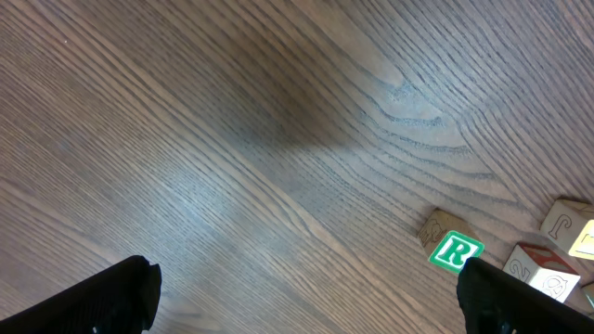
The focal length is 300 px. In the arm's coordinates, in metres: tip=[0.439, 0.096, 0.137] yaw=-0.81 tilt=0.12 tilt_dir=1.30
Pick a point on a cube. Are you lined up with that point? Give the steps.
Cube: pixel (535, 264)
Spot straight below the gripper: (309, 147)
Error right in the picture ≈ 0.172 m
Error up in the picture ≈ -0.078 m
Picture right, in the arm's axes = (cos(yaw), sin(yaw)) = (cos(-0.81), sin(-0.81)) = (0.689, -0.724)
Picture up, in the arm's axes = (-sin(yaw), cos(yaw)) = (0.724, 0.689)
Move = error right × picture right + error up × picture up = 0.172 × (0.689, -0.724) + (-0.078) × (0.724, 0.689) = (0.062, -0.178) m
Goal = tip + move = (0.439, 0.096) + (0.062, -0.178) = (0.501, -0.082) m
Distance to move = √(0.062² + (-0.178)²) = 0.188 m
Lined up (within 0.02 m)? 0.188 ≥ 0.02, so no
